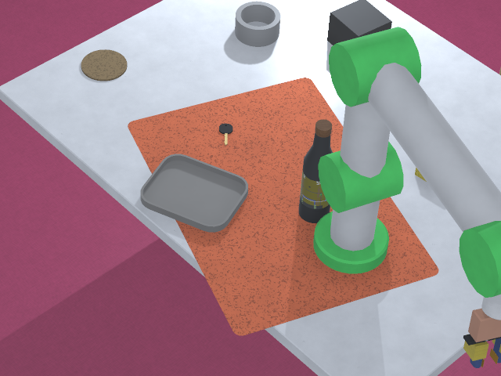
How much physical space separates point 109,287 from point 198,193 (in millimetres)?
816

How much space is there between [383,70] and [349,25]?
722 millimetres

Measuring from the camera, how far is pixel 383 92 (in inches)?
83.08

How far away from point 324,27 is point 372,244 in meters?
0.68

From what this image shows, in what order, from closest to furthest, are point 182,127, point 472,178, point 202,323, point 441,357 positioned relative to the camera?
point 472,178 < point 441,357 < point 182,127 < point 202,323

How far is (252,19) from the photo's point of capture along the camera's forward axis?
294.3 cm

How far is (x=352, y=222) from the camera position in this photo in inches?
93.98

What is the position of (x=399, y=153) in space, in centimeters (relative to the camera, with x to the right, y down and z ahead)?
(30.2, -6.9, 267.5)

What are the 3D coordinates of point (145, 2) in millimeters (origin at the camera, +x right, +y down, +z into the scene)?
(-324, -575, 4101)

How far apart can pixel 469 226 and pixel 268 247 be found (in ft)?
1.93

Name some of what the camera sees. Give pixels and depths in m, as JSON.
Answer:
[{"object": "key", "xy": [225, 131], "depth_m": 2.694}, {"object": "tray", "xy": [194, 193], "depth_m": 2.570}]

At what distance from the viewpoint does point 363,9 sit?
2869mm

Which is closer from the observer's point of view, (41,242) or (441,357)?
(441,357)

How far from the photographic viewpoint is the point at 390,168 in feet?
7.60

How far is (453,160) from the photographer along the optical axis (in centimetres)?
201.7

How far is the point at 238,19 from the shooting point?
2874 mm

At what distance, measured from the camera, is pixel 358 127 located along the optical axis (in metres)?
2.23

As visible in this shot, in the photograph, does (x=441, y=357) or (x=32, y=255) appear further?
(x=32, y=255)
